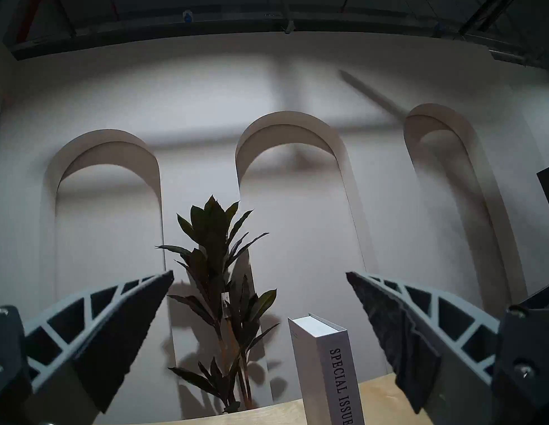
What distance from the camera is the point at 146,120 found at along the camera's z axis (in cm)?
175.1

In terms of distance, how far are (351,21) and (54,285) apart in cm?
314.2

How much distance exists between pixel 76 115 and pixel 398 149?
7.649ft

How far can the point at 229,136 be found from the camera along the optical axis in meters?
1.812

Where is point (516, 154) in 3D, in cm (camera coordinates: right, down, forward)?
(219.1, -50.7, 216.0)

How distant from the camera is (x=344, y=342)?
1.038ft

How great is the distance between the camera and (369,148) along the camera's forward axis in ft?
6.382

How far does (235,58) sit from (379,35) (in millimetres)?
1366

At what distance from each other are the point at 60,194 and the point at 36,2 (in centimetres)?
272.0

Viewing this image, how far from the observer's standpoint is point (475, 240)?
2.097 meters

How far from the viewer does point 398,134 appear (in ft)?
6.601

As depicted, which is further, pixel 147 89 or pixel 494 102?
pixel 494 102

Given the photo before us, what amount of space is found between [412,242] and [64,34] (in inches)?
120.67

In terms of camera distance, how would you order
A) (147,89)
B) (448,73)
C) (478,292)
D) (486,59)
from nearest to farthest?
1. (147,89)
2. (478,292)
3. (448,73)
4. (486,59)

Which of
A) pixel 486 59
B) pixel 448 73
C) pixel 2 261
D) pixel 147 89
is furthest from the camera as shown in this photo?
pixel 486 59

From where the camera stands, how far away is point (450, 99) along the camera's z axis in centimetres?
219.6

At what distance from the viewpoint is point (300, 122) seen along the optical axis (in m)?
2.043

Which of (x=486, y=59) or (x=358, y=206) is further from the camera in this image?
(x=486, y=59)

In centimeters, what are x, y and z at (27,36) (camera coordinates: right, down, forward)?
(-270.3, -190.7, 222.1)

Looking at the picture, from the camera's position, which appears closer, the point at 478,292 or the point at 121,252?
the point at 121,252

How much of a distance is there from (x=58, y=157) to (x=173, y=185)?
33.24 inches

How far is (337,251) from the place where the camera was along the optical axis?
1.915 m

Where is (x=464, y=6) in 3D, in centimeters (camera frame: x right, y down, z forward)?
(316.6, -336.2, 362.9)
